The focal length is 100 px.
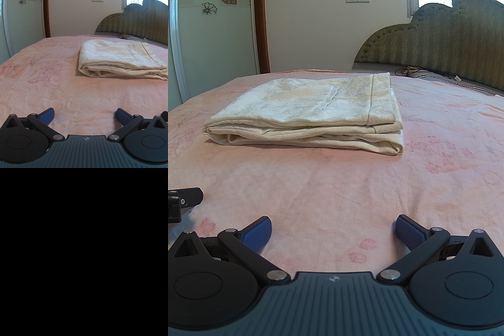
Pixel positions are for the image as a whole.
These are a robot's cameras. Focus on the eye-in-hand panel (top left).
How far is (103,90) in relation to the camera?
197 millimetres

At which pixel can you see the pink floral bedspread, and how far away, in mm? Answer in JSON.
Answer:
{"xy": [36, 80], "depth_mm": 223}

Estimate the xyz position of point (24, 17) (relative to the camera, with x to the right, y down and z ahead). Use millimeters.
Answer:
(-715, -794, 793)

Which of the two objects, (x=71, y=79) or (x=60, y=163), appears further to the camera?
(x=71, y=79)

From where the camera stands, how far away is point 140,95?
185 millimetres

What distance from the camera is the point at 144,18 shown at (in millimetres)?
1052

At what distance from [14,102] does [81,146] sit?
18.1cm

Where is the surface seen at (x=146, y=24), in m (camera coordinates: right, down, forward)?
(0.981, -0.975, 1.101)

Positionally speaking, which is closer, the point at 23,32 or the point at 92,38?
the point at 92,38

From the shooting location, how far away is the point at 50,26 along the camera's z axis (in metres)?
1.408

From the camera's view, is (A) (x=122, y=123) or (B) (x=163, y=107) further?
(B) (x=163, y=107)

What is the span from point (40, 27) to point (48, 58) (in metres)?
1.293

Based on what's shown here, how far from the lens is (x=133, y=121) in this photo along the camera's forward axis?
0.080m

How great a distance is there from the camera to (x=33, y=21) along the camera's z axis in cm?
99.3

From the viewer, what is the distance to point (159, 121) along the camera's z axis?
0.229 feet

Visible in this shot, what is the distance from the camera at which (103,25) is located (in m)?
1.271

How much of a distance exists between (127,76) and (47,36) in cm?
165.9

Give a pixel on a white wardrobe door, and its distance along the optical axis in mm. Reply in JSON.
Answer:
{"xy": [23, 19], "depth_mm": 770}

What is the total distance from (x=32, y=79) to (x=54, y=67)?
0.261 feet
